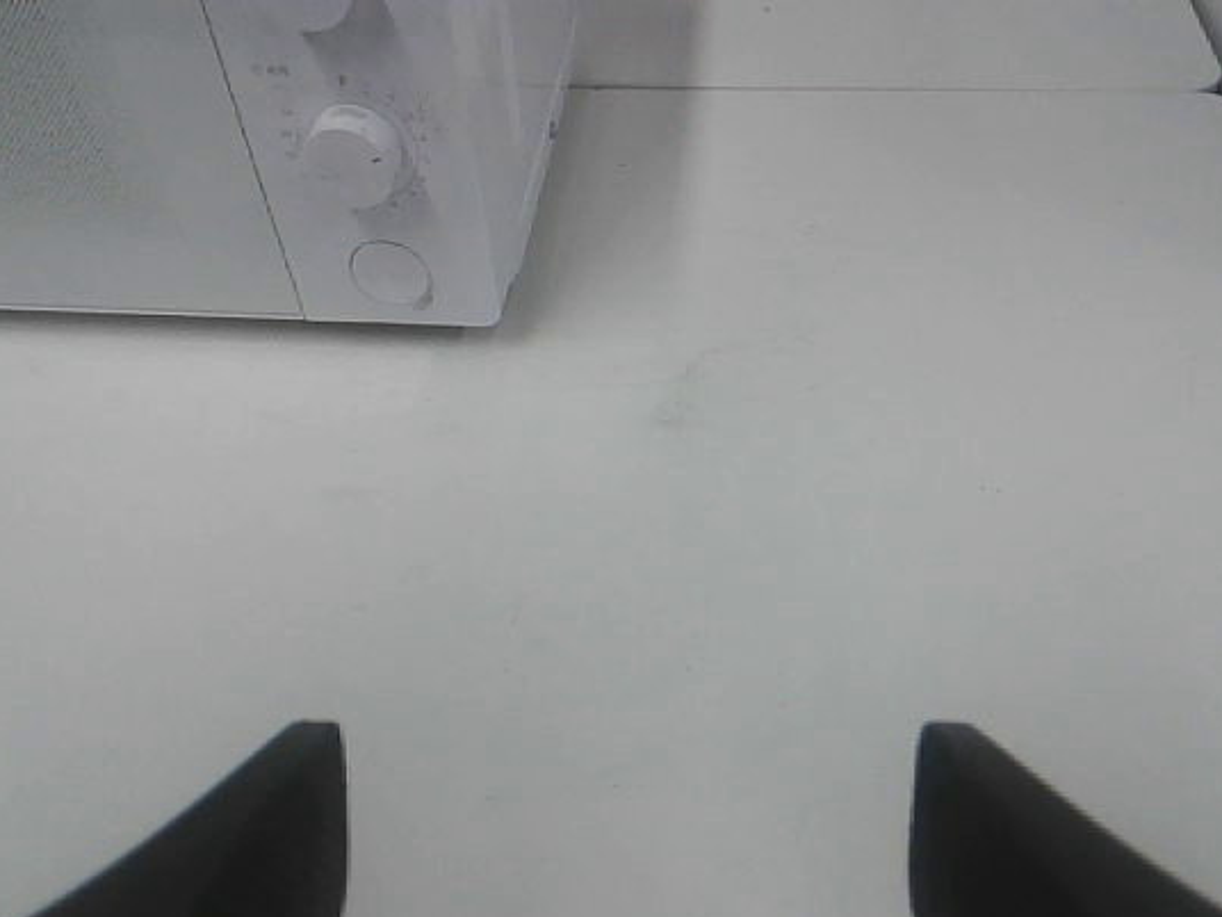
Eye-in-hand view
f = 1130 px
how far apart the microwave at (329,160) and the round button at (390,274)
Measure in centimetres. Roughly 6.9cm.
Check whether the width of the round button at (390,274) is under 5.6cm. Yes.
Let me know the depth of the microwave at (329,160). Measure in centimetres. It's about 44.9cm away.
